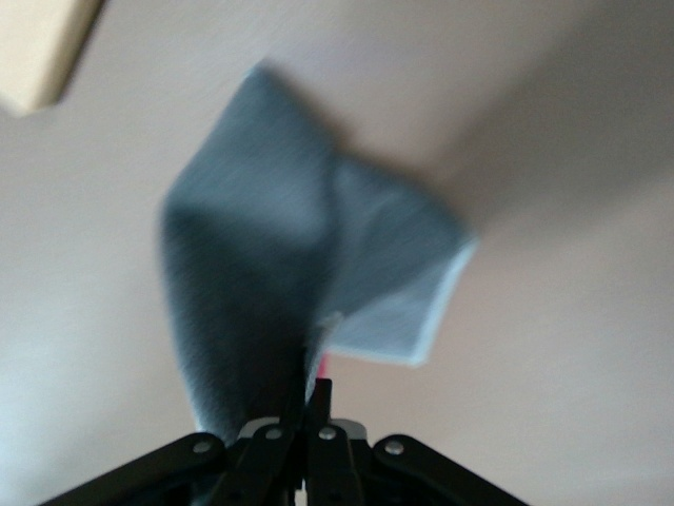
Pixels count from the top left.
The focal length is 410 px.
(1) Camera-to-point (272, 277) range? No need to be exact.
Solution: 18 cm.
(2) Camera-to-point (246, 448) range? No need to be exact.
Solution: 11 cm.
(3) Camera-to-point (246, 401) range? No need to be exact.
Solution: 14 cm.
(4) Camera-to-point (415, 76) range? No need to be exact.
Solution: 18 cm.
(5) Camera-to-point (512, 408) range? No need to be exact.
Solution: 29 cm.
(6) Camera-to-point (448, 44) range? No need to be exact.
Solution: 17 cm.
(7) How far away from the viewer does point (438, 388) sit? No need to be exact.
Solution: 29 cm.
